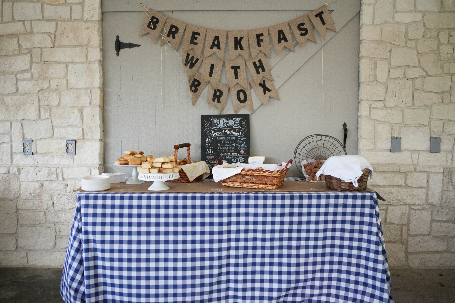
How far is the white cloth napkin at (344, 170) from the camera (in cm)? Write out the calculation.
Edges: (323, 163), (372, 175)
Real span ≈ 32.5 cm
Span in the image = √((372 - 323)² + (175 - 163)²) = 50 px
Focal length ≈ 270 px
Depth = focal length · real span / span in the image = 270 · 32.5 / 50 = 175.5 cm
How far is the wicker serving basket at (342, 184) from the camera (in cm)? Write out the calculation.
Edges: (325, 183), (368, 176)
Real span ≈ 28.0 cm
Span in the image = √((368 - 325)² + (183 - 176)²) = 44 px
Depth = focal length · real span / span in the image = 270 · 28.0 / 44 = 171.8 cm
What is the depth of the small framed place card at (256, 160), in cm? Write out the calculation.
Edges: (248, 159), (264, 160)
Real span ≈ 13.2 cm
Span in the image = √((264 - 248)² + (160 - 159)²) = 16 px
Depth = focal length · real span / span in the image = 270 · 13.2 / 16 = 222.8 cm
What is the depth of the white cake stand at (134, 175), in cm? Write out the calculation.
Edges: (114, 164), (144, 182)
Real span ≈ 27.1 cm
Span in the image = √((144 - 114)² + (182 - 164)²) = 35 px
Depth = focal length · real span / span in the image = 270 · 27.1 / 35 = 209.1 cm
